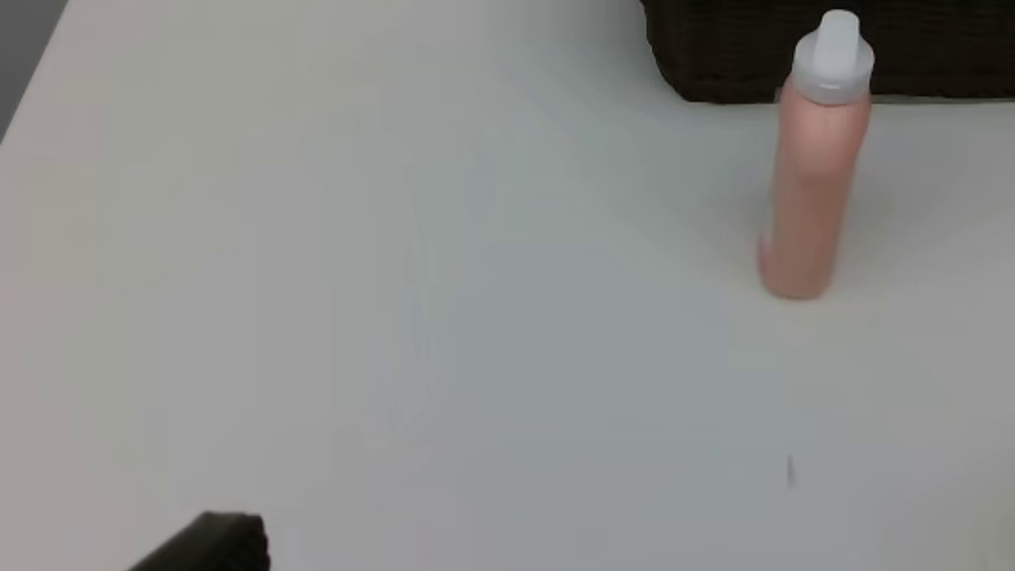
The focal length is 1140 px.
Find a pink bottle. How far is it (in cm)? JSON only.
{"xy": [817, 171], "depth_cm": 41.1}
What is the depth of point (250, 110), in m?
0.540
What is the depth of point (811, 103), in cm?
39.7
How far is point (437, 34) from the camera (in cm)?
57.7
